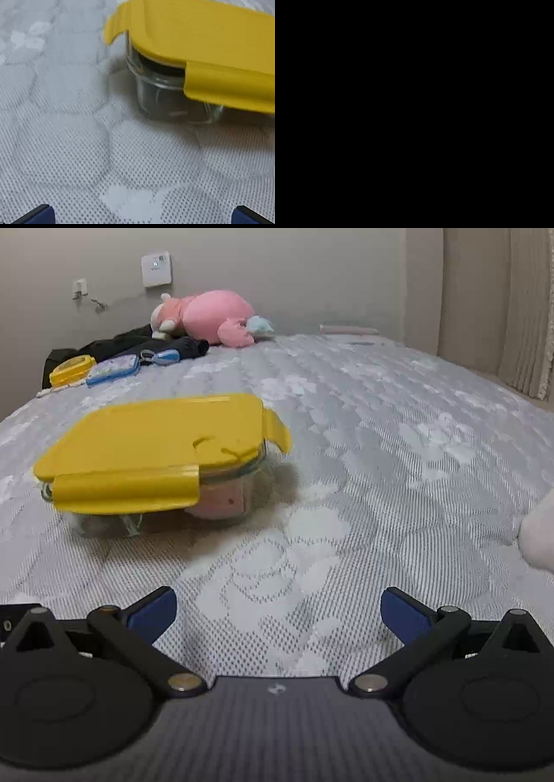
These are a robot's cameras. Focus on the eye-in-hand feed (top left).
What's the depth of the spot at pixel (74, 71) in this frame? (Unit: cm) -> Roughly 27.4 centimeters.
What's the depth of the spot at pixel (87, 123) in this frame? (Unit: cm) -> Roughly 22.5 centimeters.
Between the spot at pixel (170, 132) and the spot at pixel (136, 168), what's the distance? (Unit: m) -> Roughly 0.049 meters.
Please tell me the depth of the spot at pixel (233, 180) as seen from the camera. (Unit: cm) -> Roughly 19.6 centimeters.
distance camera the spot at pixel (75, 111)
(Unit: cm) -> Roughly 23.3 centimeters.
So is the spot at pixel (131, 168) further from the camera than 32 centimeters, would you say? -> No.
